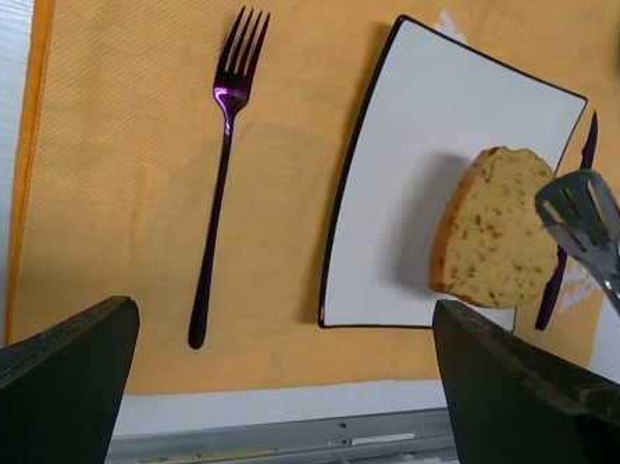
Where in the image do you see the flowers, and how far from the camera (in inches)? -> Can't see any flowers.
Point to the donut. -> Donut not found.
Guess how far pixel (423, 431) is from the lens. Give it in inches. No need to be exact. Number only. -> 20
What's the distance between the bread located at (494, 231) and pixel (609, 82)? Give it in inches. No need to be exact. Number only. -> 9
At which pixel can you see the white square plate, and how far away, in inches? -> (410, 161), 16 in
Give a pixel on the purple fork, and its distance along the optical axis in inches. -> (223, 177), 13 in
